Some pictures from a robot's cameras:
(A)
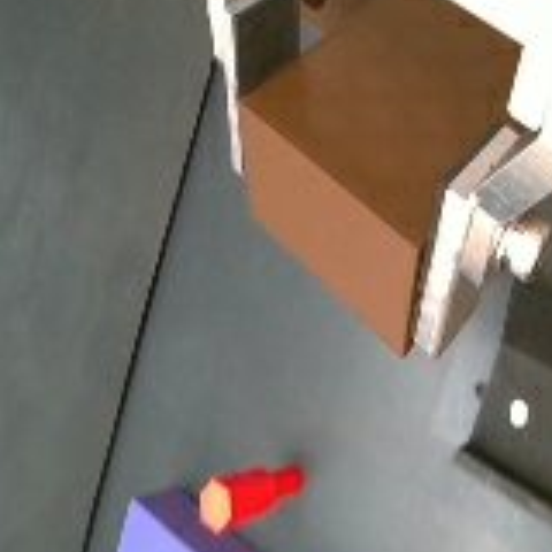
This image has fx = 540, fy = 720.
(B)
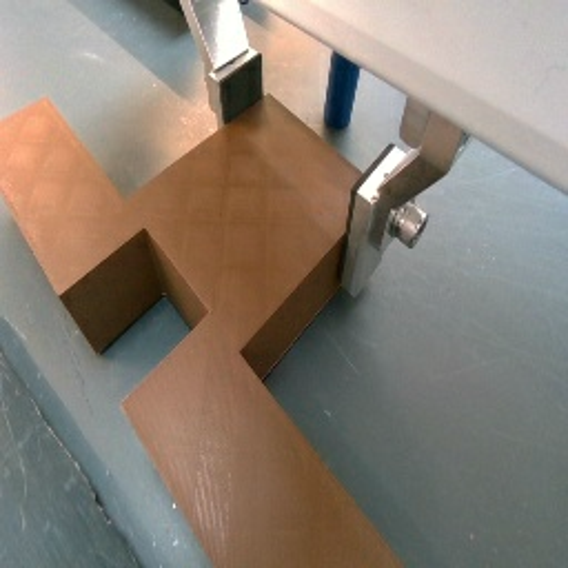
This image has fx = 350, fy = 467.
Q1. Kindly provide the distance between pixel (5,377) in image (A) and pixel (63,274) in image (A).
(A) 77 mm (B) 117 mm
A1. (A) 77 mm

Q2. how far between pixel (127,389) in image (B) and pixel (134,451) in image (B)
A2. 17 mm

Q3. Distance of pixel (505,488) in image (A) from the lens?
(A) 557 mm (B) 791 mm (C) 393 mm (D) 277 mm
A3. (D) 277 mm

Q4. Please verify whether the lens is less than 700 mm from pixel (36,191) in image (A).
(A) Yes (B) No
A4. (A) Yes

